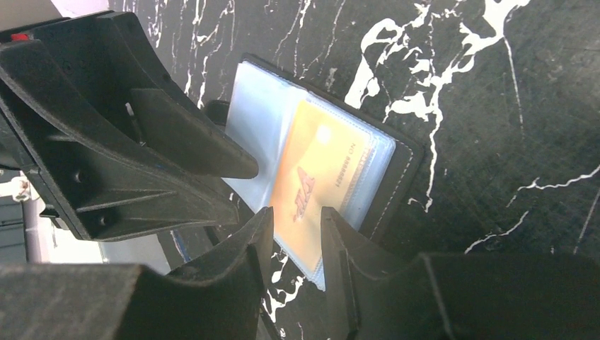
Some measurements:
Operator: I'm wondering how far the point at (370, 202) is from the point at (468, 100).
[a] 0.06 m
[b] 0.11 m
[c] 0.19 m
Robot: [a]
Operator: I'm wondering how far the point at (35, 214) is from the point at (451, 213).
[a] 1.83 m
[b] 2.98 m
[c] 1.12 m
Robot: [b]
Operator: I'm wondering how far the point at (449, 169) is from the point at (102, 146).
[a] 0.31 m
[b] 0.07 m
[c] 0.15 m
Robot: [c]
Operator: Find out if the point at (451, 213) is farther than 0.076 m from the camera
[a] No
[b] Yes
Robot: [b]
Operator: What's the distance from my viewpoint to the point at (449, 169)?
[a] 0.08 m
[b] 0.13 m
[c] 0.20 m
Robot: [b]
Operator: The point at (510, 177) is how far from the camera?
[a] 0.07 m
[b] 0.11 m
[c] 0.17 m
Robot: [b]
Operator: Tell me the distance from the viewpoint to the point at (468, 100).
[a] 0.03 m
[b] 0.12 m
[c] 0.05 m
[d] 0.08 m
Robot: [b]
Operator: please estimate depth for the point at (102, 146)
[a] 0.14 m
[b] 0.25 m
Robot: [a]
